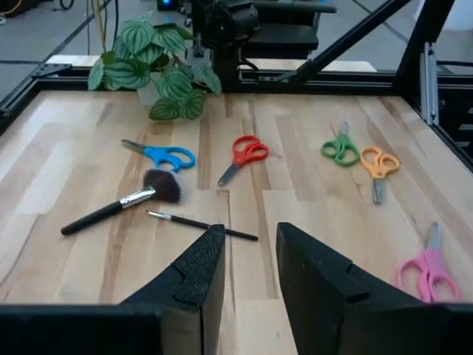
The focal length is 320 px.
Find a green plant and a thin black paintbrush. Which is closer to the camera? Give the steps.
Green plant: at (147, 47), depth ≈ 50.2 cm
Thin black paintbrush: at (163, 216), depth ≈ 38.4 cm
Comparison: 38.4 < 50.2
Answer: thin black paintbrush
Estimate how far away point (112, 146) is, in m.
0.490
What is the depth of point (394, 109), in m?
0.600
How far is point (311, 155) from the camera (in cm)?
48.7
